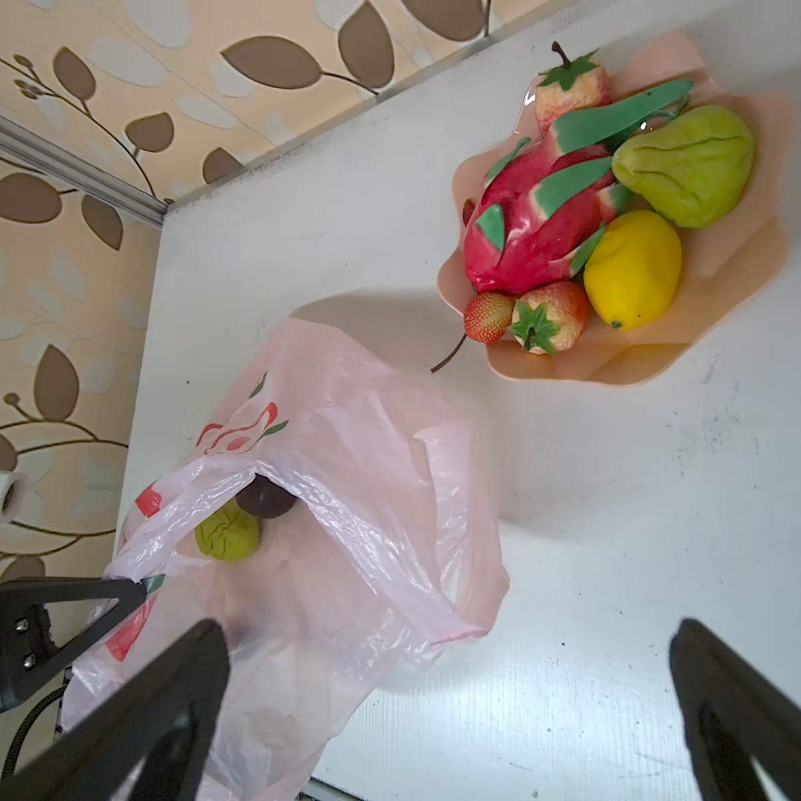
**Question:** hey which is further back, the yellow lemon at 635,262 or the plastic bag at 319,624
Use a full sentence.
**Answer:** Comparing the plastic bag at 319,624 and the yellow lemon at 635,262, the more distant object is the plastic bag.

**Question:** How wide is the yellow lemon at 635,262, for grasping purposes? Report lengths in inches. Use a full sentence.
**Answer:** To fit around the yellow lemon at 635,262, the fingers should spread 2.4 inches.

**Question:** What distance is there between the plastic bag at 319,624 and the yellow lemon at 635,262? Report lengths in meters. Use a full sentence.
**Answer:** The distance from the plastic bag at 319,624 to the yellow lemon at 635,262 is 0.429 meters.

